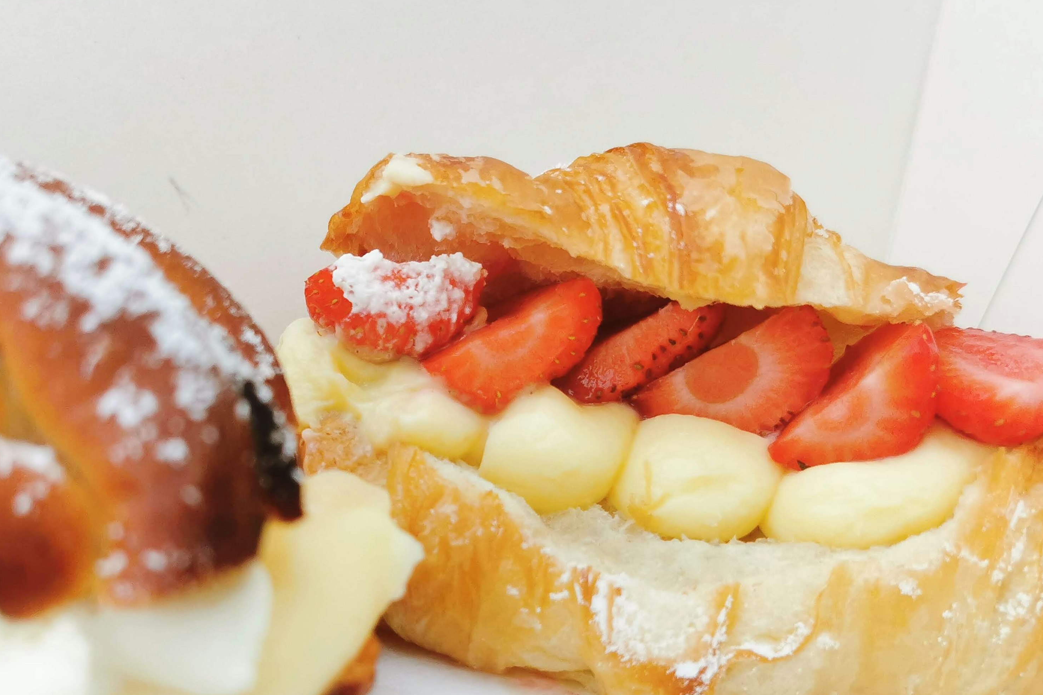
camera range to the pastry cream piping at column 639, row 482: 22.4 cm
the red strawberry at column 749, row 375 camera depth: 22.7 cm
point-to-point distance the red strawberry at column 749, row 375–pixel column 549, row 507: 4.2 cm
